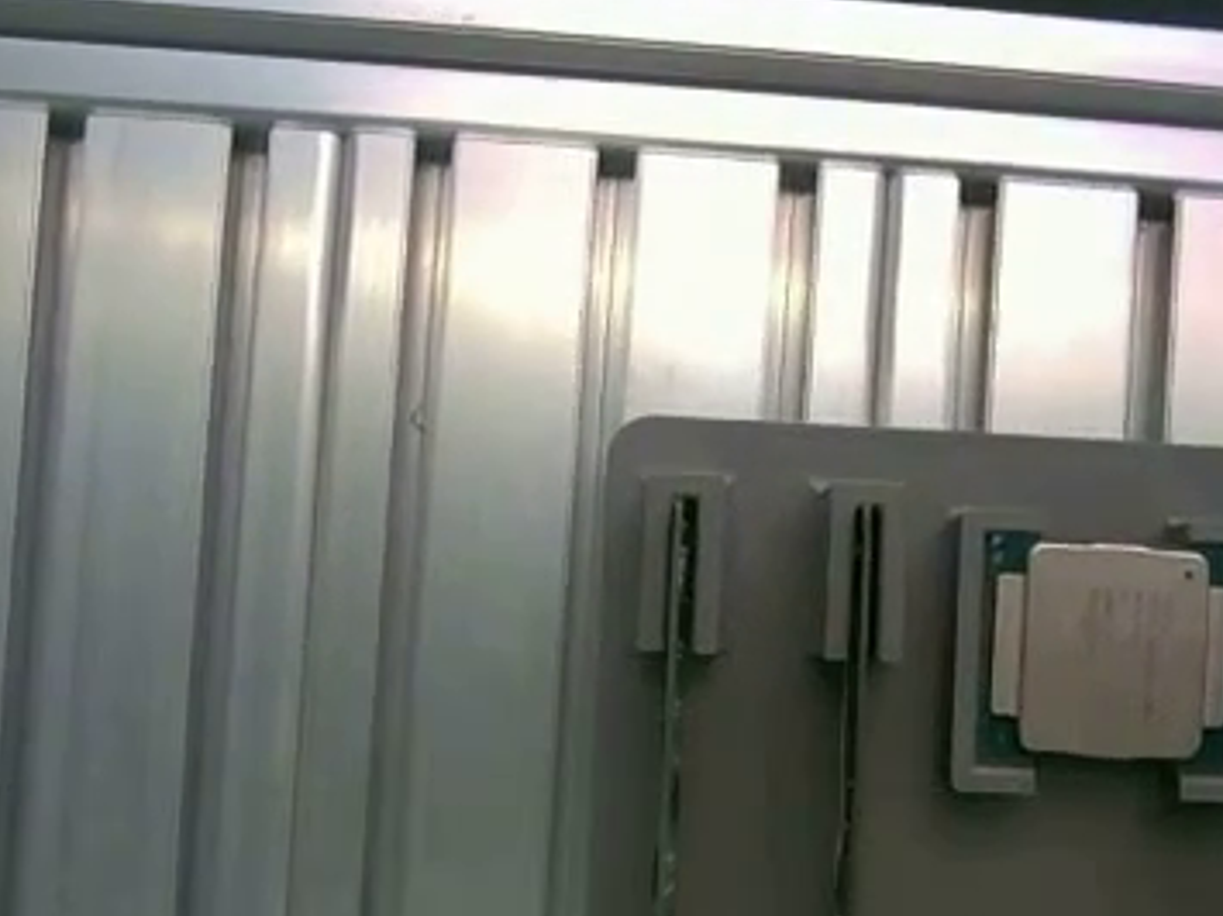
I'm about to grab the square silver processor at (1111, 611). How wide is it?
Approximately 1.5 in.
